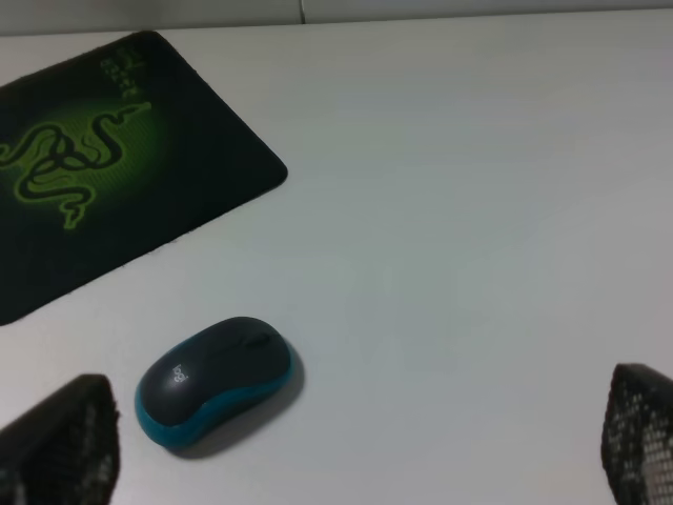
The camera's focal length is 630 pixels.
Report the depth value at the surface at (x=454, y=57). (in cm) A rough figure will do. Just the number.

60

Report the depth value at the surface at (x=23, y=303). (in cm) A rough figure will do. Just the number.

46

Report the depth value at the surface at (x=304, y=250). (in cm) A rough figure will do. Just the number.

47

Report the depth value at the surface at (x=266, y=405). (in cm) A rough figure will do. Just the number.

40

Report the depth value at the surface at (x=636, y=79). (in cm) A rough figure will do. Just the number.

56

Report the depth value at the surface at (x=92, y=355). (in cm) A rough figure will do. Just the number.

43

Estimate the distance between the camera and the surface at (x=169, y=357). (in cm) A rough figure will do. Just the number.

38

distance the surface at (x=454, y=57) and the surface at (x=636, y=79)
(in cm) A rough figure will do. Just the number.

16

